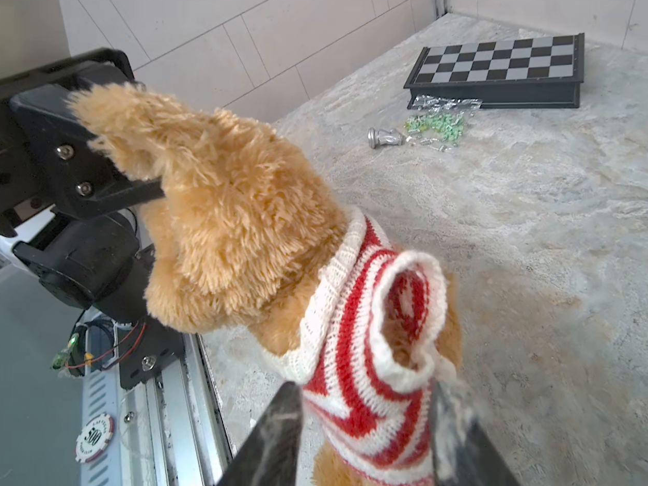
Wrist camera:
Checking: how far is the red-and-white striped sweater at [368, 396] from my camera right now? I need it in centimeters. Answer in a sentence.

The z-distance from the camera to the red-and-white striped sweater at [368, 396] is 12.6 cm.

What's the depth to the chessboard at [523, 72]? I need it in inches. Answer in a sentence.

From where the picture was taken, the chessboard at [523, 72] is about 19.7 in away.

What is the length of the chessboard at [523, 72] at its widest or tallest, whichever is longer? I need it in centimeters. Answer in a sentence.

The longest measurement of the chessboard at [523, 72] is around 24.6 cm.

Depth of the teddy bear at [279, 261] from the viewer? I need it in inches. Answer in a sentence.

The z-distance from the camera to the teddy bear at [279, 261] is 5.9 in.

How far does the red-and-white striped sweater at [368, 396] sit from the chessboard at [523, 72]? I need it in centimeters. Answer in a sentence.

The vector from the chessboard at [523, 72] to the red-and-white striped sweater at [368, 396] has a length of 50.1 cm.

